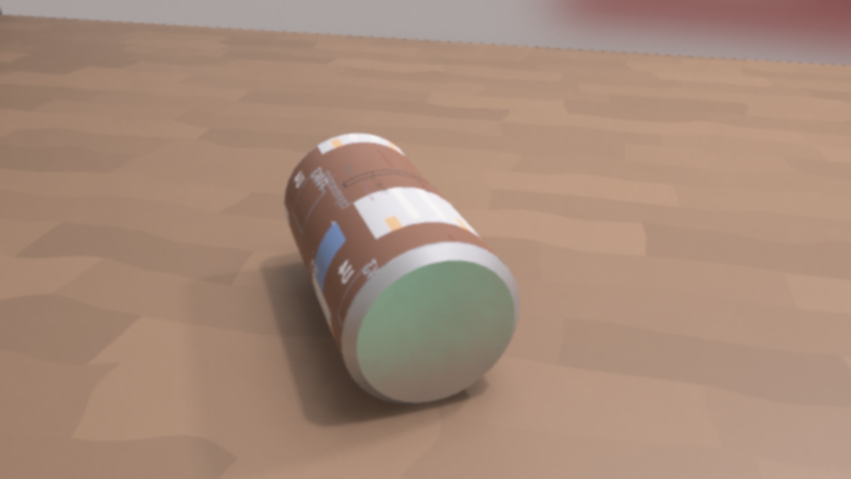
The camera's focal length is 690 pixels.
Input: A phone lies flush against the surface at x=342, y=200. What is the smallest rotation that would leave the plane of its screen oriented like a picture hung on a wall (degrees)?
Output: 56°
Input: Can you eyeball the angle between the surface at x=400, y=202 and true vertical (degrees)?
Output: 88°
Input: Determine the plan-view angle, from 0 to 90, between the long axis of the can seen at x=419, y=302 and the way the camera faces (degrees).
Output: 21°
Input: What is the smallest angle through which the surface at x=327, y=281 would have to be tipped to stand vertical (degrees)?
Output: 16°
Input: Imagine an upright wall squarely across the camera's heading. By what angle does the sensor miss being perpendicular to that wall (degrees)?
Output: 62°
